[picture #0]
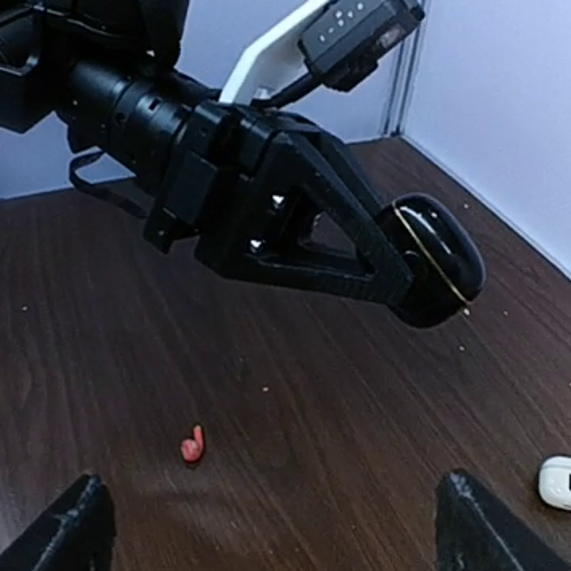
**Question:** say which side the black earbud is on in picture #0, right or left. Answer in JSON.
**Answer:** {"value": "right"}

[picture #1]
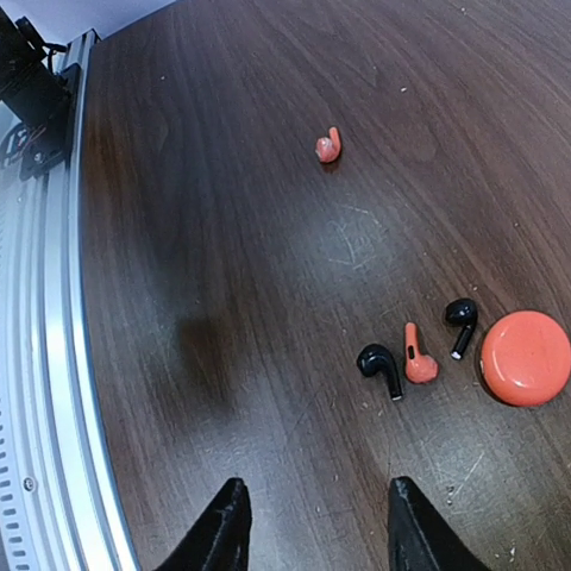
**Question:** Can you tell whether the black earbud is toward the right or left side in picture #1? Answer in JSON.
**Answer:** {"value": "right"}

